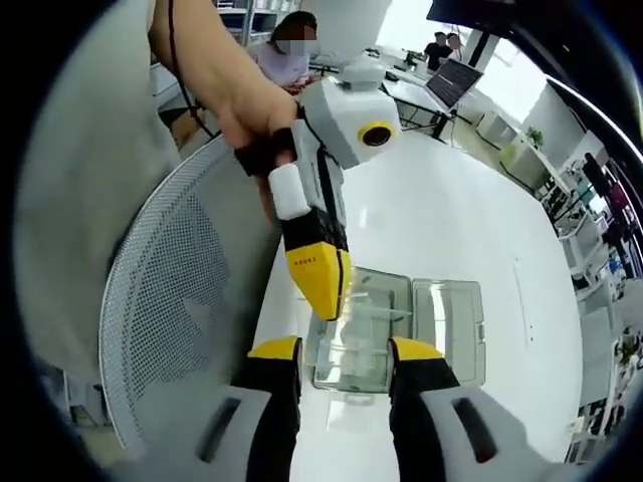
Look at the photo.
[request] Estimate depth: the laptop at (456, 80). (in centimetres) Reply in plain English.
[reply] Seen from the camera, the laptop at (456, 80) lies at a depth of 56.8 centimetres.
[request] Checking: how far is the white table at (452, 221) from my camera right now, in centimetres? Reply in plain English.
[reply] Along the camera's viewing axis, the white table at (452, 221) is 45.2 centimetres out.
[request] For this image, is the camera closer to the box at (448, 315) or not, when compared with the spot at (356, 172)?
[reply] yep
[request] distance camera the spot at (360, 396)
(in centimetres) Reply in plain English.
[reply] Along the camera's viewing axis, the spot at (360, 396) is 19.8 centimetres out.
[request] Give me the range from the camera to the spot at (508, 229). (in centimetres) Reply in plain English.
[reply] The range from the camera to the spot at (508, 229) is 51.5 centimetres.
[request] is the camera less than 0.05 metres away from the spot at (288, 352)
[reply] nope
